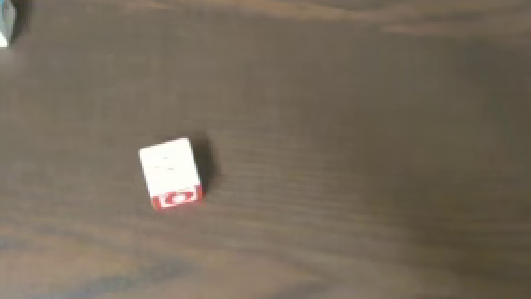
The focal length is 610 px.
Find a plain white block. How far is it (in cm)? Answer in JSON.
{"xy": [167, 159], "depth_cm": 35.7}
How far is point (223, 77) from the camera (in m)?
0.41
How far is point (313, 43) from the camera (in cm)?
41.9
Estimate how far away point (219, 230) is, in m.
0.37
